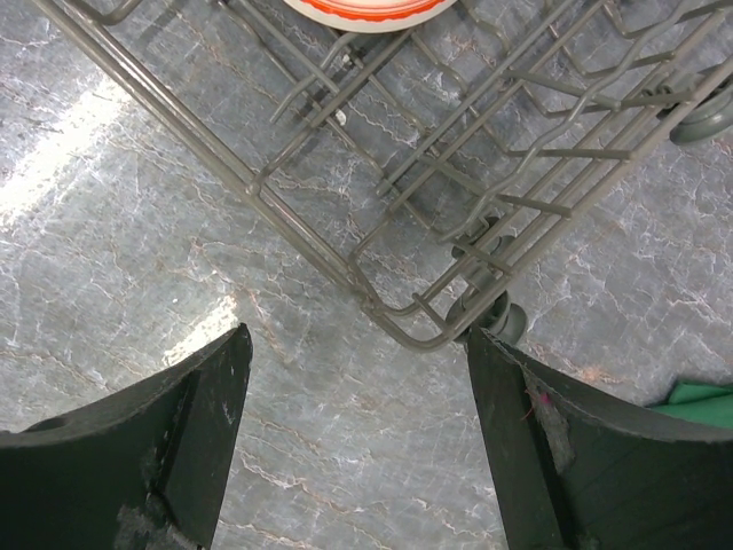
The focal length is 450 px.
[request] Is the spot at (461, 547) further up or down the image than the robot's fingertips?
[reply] down
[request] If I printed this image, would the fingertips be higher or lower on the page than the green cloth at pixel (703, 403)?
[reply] higher
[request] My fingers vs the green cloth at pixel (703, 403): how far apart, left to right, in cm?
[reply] right by 23.8 cm
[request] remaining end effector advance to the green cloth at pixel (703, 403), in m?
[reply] 0.050 m
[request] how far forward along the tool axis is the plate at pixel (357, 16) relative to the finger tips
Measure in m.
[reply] 0.121 m
